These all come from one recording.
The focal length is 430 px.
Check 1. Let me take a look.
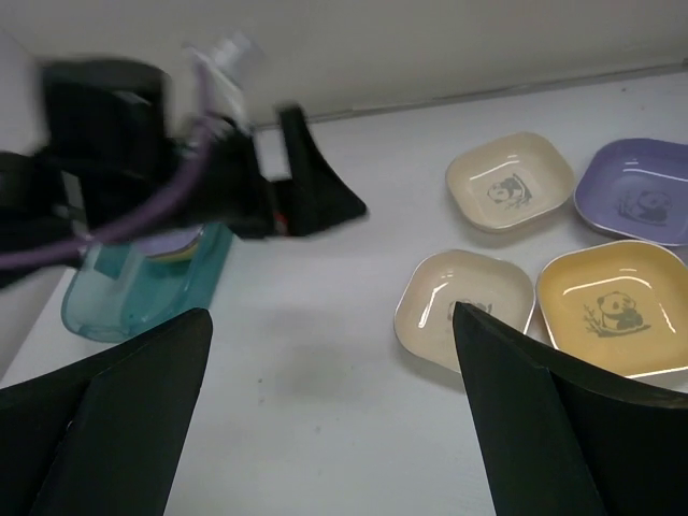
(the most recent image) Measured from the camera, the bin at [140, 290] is 733 mm away.
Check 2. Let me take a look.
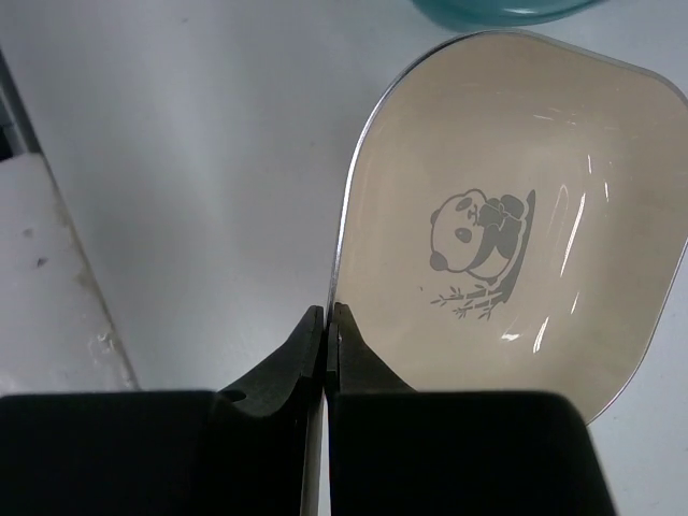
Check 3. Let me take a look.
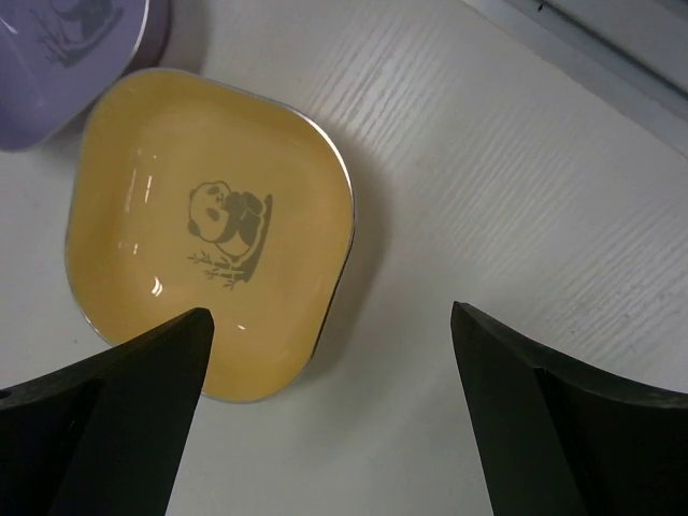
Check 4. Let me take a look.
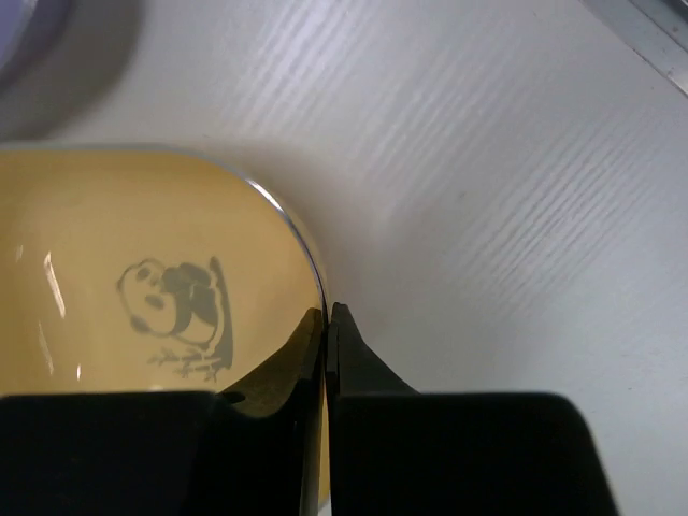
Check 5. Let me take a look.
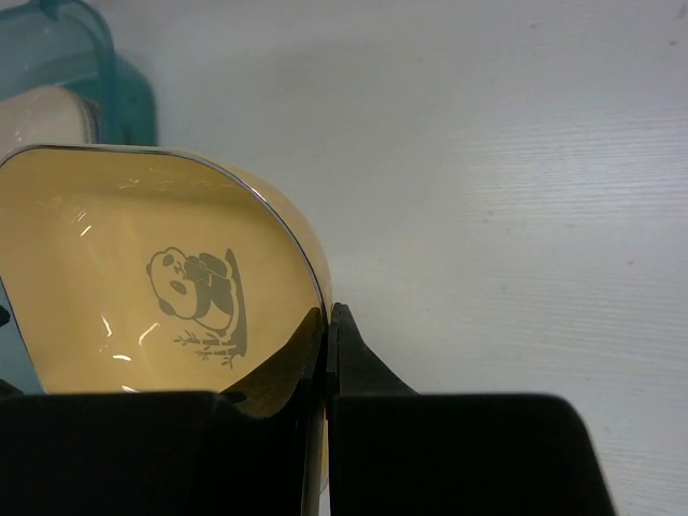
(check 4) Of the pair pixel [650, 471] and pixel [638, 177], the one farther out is pixel [650, 471].
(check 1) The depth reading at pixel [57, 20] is 758 mm.
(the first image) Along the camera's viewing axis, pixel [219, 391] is 571 mm out.
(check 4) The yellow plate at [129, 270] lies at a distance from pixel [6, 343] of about 61 mm.
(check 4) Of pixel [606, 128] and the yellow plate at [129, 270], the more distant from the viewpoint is the yellow plate at [129, 270].
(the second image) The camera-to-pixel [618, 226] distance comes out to 186 mm.
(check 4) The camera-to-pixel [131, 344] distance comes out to 175 mm.
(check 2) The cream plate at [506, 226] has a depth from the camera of 181 mm.
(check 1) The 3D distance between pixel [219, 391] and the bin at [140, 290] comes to 277 mm.
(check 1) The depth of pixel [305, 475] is 476 mm.
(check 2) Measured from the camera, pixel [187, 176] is 282 mm away.
